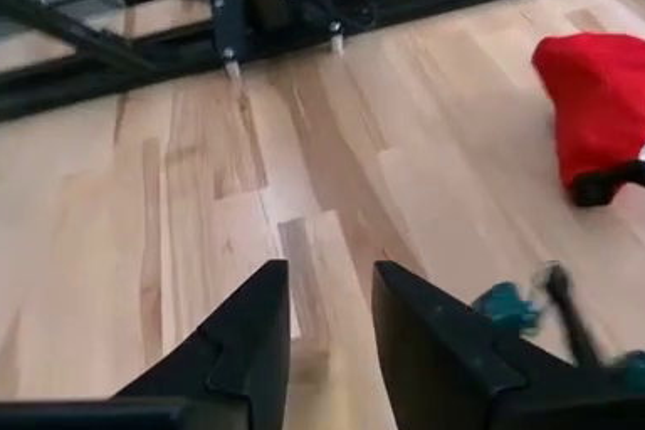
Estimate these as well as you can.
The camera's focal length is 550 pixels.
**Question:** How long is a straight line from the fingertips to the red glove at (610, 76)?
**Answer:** Roughly 33.1cm.

